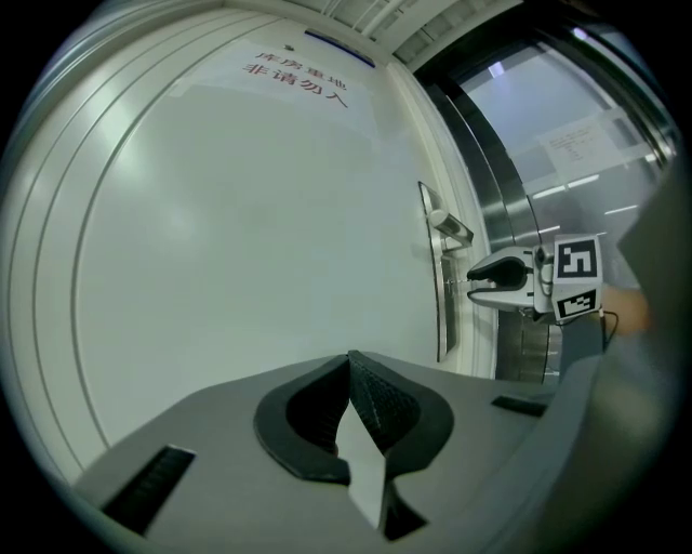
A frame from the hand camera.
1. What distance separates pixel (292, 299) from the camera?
13.0 centimetres or so.
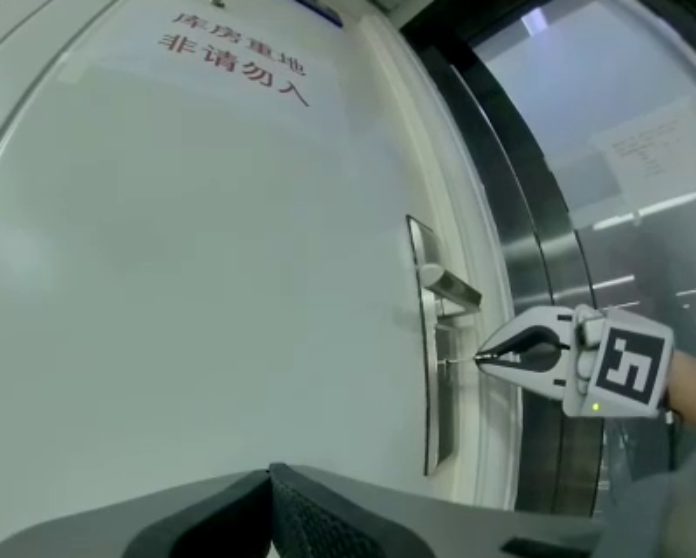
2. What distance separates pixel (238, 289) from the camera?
17.2 centimetres or so.
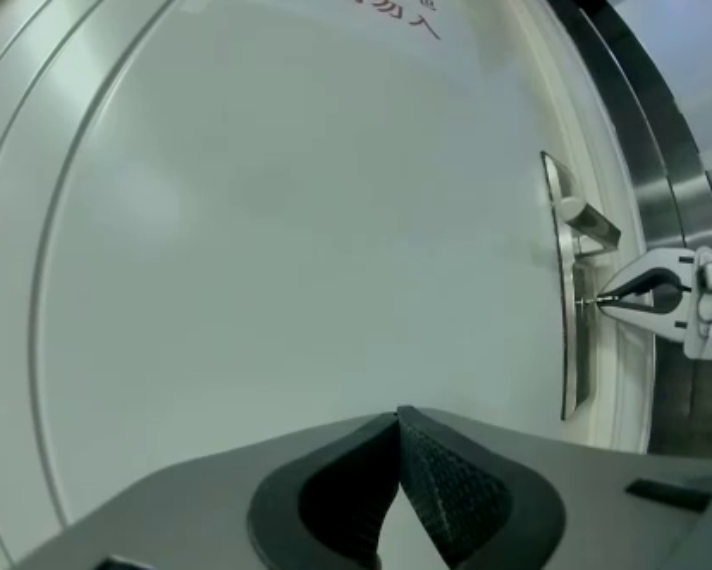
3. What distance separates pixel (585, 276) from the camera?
24.2 centimetres or so.
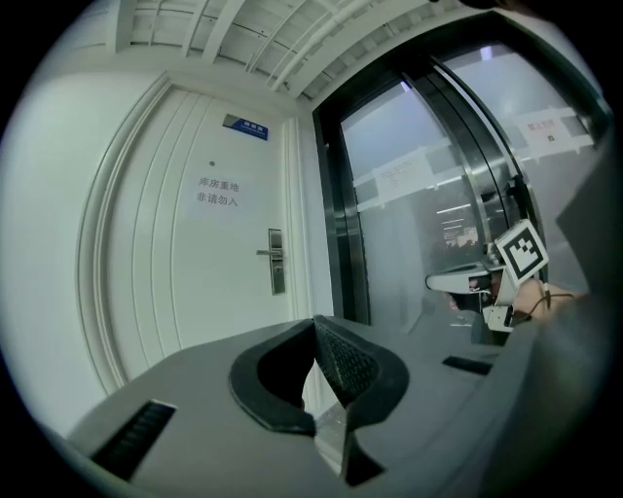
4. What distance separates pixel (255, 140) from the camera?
74.8 centimetres or so.
